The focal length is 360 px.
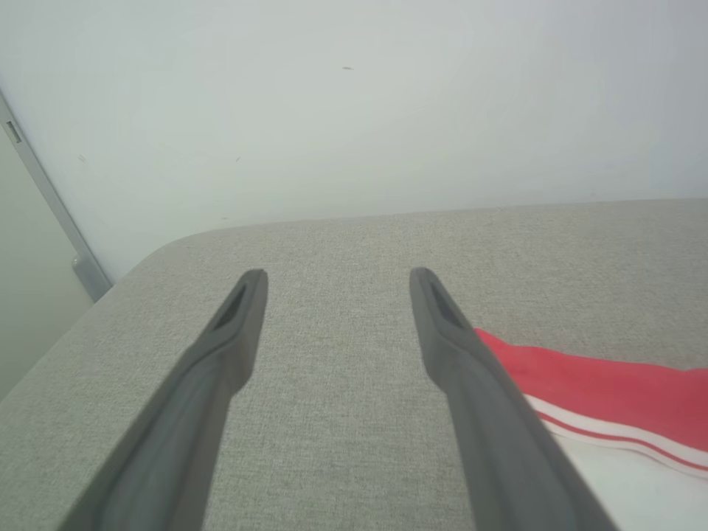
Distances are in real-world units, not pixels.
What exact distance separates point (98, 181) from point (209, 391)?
802 mm

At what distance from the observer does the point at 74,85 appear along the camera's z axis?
58.2cm

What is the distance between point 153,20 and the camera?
0.510 metres

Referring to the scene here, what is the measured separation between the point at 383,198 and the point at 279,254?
27.4 cm

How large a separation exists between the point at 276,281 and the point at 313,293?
0.160 feet

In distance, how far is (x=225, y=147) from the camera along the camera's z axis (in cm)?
61.3

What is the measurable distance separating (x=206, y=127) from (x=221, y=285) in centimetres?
35.7

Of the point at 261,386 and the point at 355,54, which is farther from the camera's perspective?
the point at 355,54

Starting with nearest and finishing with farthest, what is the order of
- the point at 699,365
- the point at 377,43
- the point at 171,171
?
the point at 699,365 < the point at 377,43 < the point at 171,171

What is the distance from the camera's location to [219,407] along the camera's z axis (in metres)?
0.075

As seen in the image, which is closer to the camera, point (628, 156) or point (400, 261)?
point (400, 261)

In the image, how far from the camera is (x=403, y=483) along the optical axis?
0.194 m

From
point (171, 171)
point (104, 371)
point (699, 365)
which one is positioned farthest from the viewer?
point (171, 171)

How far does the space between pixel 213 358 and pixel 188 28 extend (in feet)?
2.010

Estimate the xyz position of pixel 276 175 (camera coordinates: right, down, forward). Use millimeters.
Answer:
(-136, -159, 630)

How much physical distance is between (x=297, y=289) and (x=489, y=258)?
0.604 ft

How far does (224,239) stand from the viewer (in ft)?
1.569

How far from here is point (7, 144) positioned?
24.38 inches

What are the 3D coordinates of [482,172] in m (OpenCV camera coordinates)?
(0.208, -0.151, 0.574)

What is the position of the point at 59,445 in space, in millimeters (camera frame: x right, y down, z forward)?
(-207, 127, 246)

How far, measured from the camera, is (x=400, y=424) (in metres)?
0.220

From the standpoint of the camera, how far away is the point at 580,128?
0.519 m

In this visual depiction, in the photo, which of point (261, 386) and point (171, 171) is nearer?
point (261, 386)
